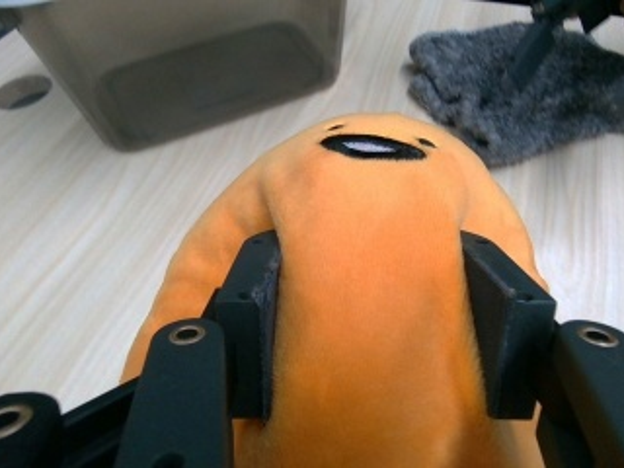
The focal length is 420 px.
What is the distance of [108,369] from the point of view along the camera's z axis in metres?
0.224

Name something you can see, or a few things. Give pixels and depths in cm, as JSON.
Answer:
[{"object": "orange plush", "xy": [373, 293], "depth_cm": 8.4}]

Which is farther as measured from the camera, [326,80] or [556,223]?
[326,80]

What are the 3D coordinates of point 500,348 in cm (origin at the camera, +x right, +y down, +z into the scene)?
(3.4, 2.0, 7.4)

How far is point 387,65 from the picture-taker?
0.364 m

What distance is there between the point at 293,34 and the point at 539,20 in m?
0.159

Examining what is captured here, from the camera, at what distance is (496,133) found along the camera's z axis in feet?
0.885

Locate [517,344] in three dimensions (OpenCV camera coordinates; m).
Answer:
(0.036, 0.019, 0.073)

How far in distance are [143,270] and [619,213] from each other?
0.981ft

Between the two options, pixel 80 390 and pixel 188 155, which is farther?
pixel 188 155

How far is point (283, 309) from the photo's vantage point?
85mm

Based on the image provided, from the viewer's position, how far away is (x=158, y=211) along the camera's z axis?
0.931 feet

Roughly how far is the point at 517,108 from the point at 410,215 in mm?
246

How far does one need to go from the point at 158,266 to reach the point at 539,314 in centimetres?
22.9

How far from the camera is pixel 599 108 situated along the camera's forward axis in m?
0.290

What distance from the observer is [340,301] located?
8.4cm

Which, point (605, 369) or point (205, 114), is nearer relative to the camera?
point (605, 369)

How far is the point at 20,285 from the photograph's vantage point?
258mm
